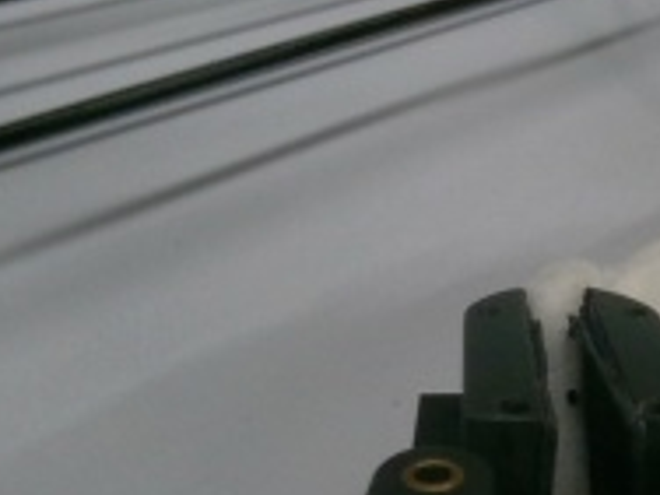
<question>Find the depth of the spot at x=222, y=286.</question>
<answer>15.5 cm</answer>
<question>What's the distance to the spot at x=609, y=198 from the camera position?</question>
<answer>17.9 cm</answer>
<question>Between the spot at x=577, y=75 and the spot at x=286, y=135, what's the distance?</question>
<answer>8.4 cm</answer>
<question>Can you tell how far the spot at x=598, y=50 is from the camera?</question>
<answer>21.2 cm</answer>
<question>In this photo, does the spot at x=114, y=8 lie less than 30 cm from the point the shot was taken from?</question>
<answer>Yep</answer>
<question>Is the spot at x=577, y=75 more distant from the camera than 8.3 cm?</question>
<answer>Yep</answer>
